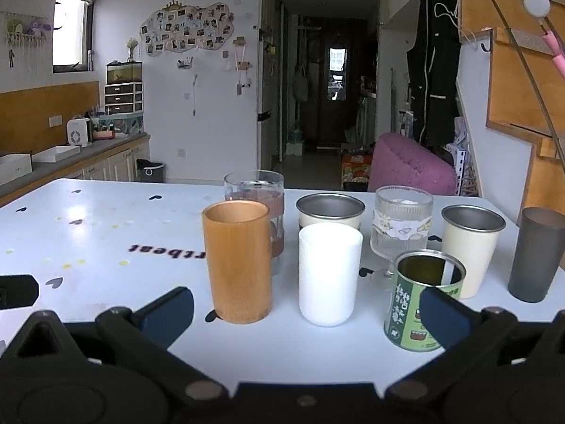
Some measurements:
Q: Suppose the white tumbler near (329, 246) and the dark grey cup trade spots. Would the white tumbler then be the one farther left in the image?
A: no
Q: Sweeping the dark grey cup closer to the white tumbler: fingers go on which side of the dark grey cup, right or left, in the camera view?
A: right
